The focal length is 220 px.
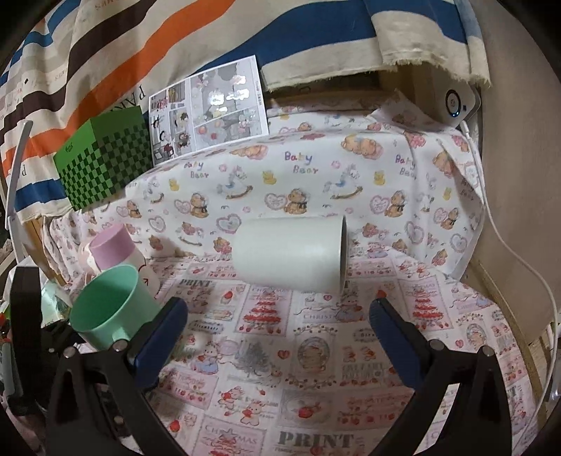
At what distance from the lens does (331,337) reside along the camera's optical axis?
175 mm

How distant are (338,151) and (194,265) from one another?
25.6 cm

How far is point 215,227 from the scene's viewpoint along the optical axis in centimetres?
29.3

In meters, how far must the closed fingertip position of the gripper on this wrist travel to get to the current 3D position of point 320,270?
0.063

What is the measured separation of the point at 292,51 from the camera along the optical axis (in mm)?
206

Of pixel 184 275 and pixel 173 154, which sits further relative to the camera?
pixel 173 154

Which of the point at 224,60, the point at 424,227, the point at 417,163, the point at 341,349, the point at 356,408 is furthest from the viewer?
the point at 224,60

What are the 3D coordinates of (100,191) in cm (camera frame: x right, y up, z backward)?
(-29.1, 7.4, -25.4)

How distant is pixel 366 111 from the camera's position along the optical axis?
0.282 m

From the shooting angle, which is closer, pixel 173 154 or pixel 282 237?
pixel 282 237

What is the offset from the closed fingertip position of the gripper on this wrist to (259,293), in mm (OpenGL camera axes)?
(-23, -28, -111)

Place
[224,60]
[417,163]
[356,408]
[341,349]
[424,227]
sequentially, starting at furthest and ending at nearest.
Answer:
1. [224,60]
2. [424,227]
3. [417,163]
4. [341,349]
5. [356,408]

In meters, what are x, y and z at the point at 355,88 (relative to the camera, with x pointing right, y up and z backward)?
(0.130, 0.253, -0.288)

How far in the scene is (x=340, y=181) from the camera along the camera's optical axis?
0.233m

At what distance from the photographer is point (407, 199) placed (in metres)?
0.236

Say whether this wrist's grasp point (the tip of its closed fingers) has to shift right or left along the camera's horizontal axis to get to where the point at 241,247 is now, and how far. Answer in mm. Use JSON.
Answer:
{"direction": "left", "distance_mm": 38}

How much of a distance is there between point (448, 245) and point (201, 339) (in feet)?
1.200

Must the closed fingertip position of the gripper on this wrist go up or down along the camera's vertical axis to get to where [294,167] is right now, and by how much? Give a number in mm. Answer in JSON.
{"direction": "up", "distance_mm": 113}

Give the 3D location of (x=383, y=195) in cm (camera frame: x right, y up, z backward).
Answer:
(12.7, 5.0, -23.8)

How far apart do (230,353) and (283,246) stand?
114mm

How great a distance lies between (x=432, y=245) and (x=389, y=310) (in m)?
0.253

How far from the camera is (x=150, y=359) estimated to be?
6.3 centimetres

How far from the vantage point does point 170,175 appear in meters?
0.254

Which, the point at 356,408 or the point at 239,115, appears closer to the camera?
the point at 356,408

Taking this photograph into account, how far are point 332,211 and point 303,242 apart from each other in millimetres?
95

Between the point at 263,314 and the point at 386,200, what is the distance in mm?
198

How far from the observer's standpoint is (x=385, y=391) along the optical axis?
118 mm
